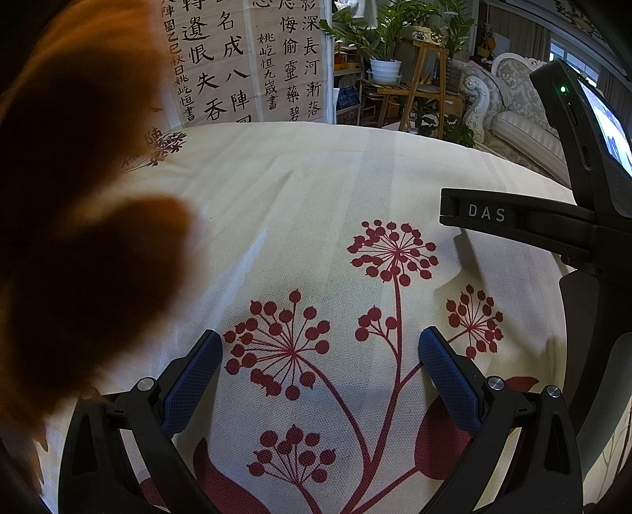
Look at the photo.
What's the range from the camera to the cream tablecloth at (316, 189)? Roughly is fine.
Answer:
Around 0.18 m.
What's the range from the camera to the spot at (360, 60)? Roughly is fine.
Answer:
Around 0.98 m.
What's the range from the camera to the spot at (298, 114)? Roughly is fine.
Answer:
Around 0.84 m.
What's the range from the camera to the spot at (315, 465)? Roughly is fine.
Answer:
Around 0.08 m.
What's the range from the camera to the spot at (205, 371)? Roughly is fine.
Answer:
Around 0.09 m.
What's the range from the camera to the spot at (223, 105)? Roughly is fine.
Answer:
Around 0.62 m.
